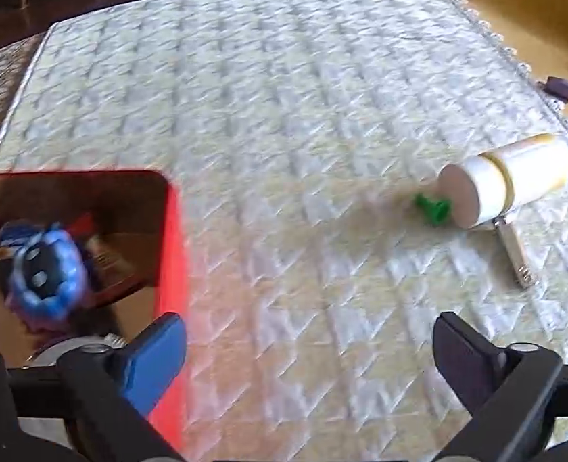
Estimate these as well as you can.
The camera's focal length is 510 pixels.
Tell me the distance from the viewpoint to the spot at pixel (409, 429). 23.7 centimetres
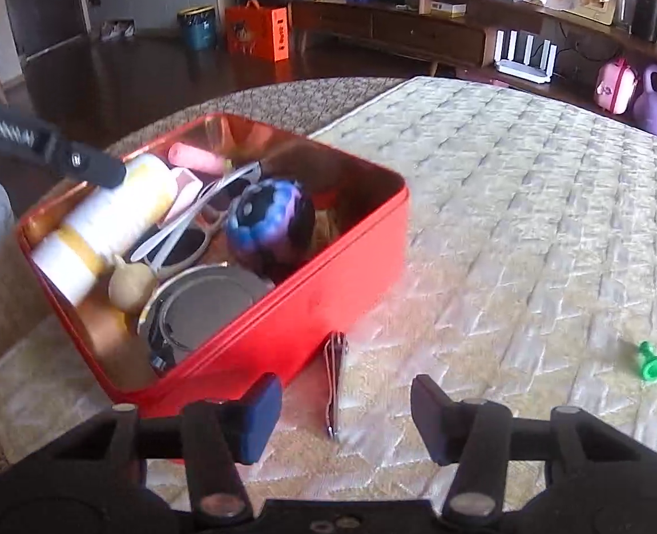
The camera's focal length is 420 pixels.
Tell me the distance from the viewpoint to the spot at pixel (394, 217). 21.5 centimetres
